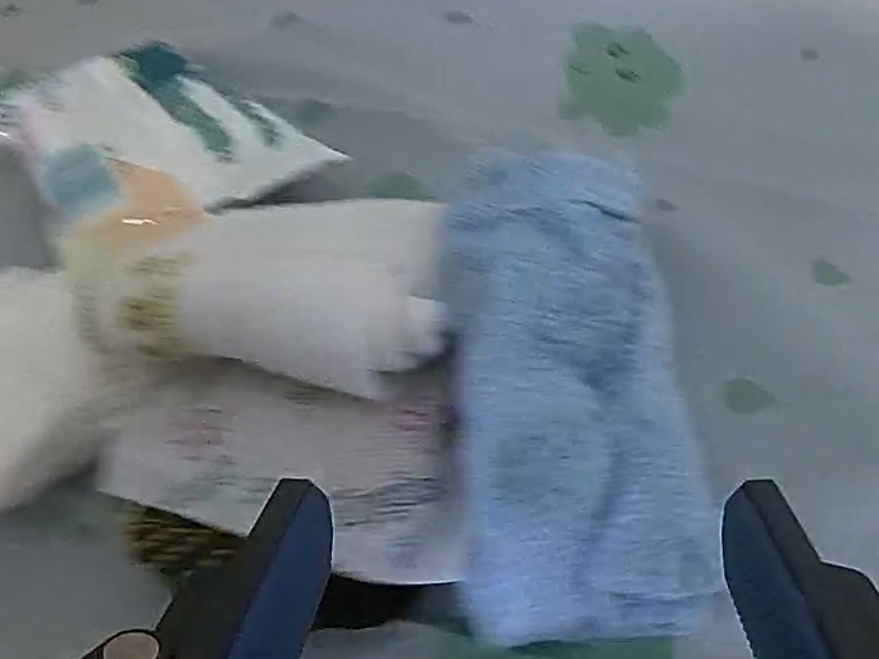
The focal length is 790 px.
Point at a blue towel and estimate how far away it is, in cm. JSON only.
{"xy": [590, 516], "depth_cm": 14.2}
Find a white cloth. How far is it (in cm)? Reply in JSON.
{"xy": [13, 405], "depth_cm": 16.1}
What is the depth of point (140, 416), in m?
0.164
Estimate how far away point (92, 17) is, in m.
0.338
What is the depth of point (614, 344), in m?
0.166
